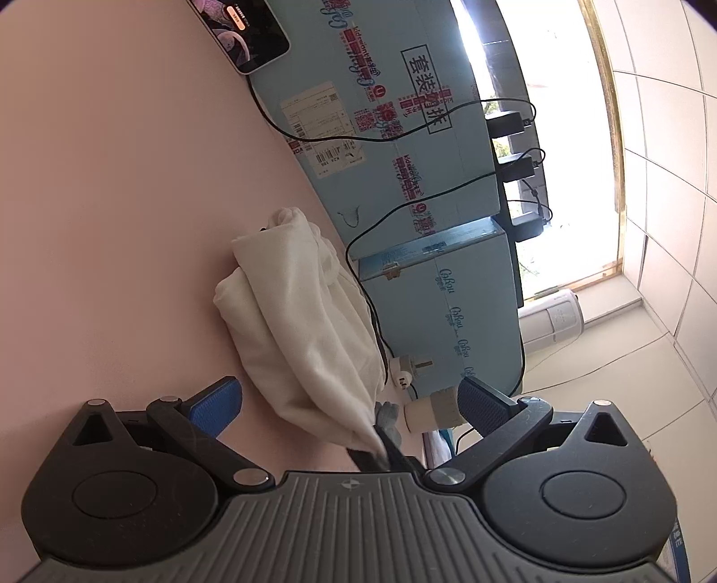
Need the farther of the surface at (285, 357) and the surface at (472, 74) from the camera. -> the surface at (472, 74)
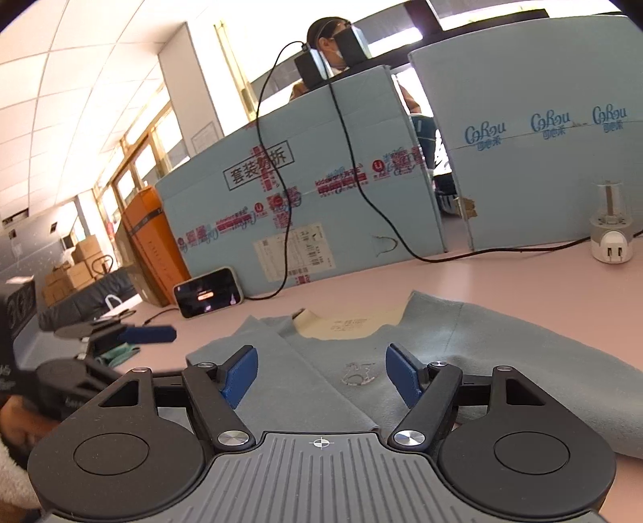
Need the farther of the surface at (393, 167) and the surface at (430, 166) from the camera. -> the surface at (430, 166)
